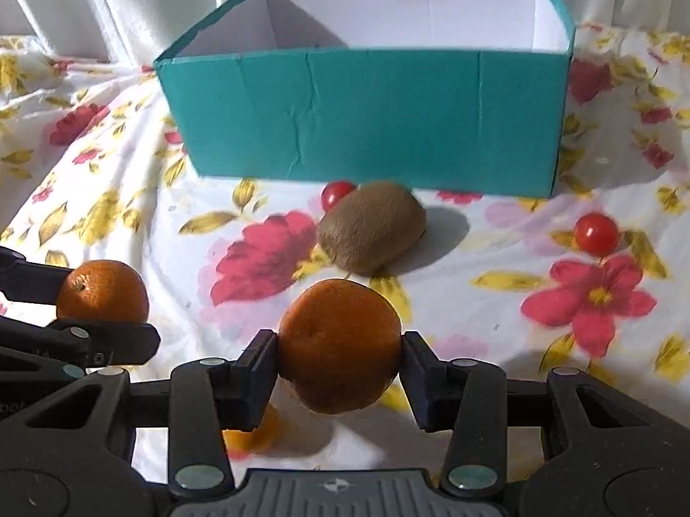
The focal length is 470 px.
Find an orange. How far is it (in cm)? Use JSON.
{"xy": [342, 332], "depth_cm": 12.6}
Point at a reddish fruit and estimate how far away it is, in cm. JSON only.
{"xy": [597, 233], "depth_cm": 24.7}
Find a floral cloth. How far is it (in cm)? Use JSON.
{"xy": [684, 138], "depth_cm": 32.0}
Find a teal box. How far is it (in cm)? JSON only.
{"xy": [411, 76], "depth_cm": 26.2}
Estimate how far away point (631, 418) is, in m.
0.066
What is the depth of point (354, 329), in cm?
12.7
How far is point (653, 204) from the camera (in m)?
0.276
